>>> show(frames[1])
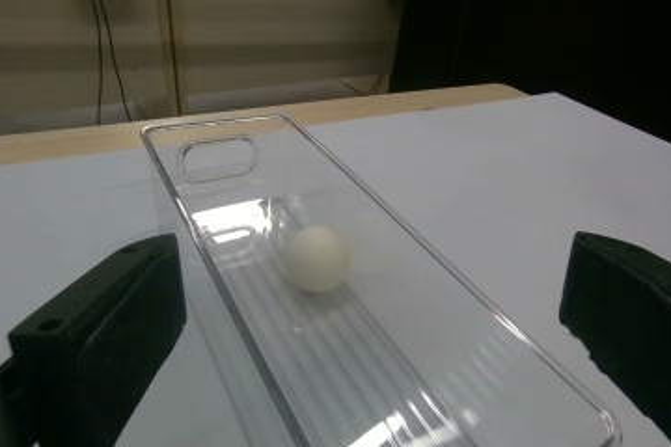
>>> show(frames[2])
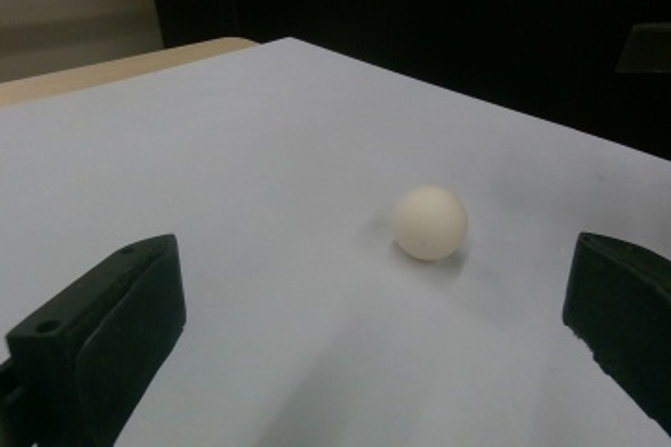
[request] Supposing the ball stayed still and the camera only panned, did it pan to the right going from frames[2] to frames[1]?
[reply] yes
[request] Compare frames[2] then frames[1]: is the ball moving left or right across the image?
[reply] left
